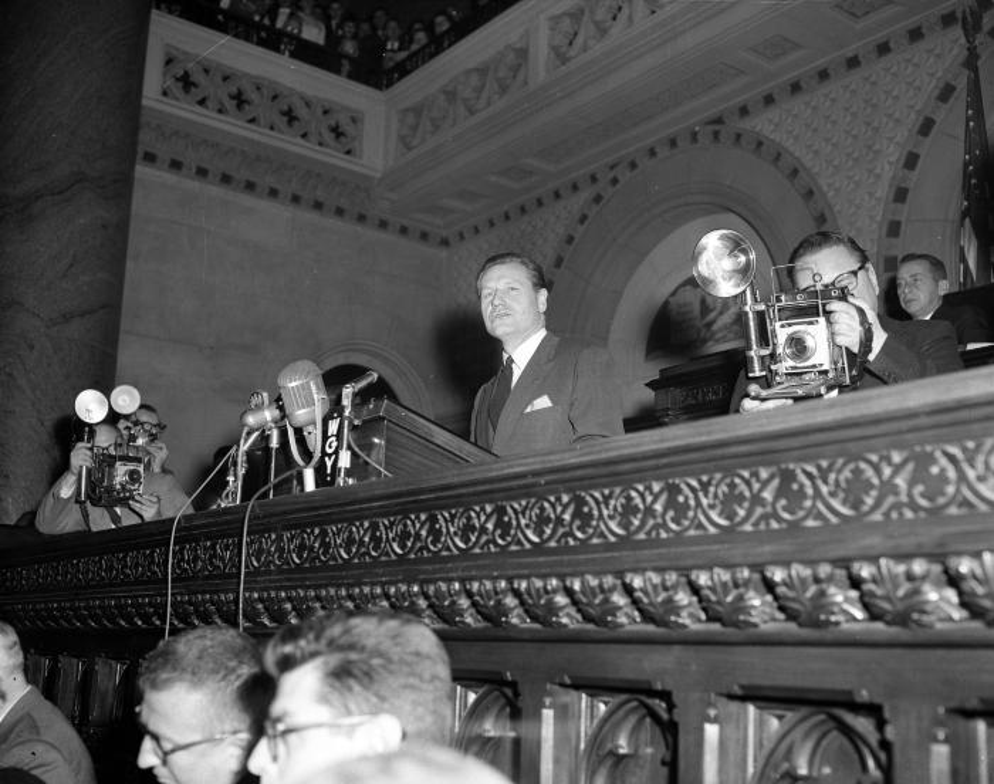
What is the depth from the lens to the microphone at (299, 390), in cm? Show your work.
Opposite edges: (295, 361), (311, 425)
Real size across the line of sight ≈ 17.4 cm
Size in pixels = √((311 - 295)² + (425 - 361)²) = 66 px
Focal length ≈ 1120 px
Distance from the camera = focal length × real size / size in pixels = 1120 × 17.4 / 66 = 295.3 cm
